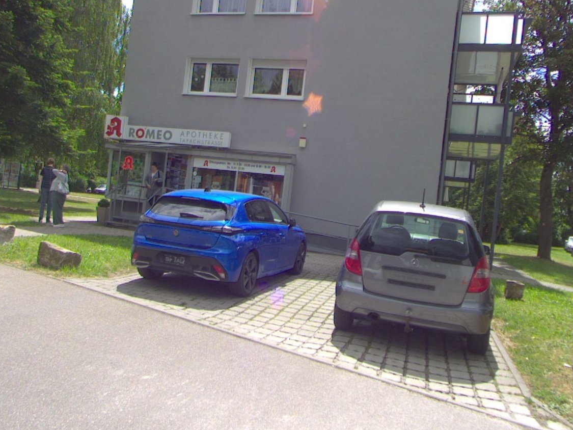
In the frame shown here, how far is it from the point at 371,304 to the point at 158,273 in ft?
12.4

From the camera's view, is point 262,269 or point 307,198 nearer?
point 262,269

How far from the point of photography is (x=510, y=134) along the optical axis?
15.2 m

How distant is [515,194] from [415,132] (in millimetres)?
27192

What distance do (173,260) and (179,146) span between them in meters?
9.99

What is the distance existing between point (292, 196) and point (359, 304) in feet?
36.2

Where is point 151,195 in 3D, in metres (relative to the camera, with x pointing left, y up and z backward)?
(4.60, 0.62, -16.88)

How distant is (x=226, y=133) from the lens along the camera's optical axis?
1695 centimetres

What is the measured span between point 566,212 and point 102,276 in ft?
197

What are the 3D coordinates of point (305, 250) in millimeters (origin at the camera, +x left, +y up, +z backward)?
(-383, -684, -10111)

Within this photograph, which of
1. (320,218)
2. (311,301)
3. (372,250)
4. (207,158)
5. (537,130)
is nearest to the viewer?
(372,250)

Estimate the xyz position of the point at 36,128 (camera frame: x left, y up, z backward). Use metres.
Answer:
(8.74, 2.93, -17.36)

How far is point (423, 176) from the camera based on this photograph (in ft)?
50.6

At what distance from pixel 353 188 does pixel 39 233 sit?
9.11m

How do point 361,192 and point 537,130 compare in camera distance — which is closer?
point 361,192

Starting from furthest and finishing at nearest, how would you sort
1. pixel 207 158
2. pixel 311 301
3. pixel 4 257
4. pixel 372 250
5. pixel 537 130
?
pixel 537 130 → pixel 207 158 → pixel 4 257 → pixel 311 301 → pixel 372 250

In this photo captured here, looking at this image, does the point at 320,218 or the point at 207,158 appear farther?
the point at 207,158

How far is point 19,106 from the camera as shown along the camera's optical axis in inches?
642

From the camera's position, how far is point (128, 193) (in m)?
18.2

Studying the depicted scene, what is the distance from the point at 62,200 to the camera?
13.6 meters

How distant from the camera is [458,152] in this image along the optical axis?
17.8m

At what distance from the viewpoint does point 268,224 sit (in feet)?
26.6

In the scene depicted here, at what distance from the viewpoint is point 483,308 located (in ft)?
17.3
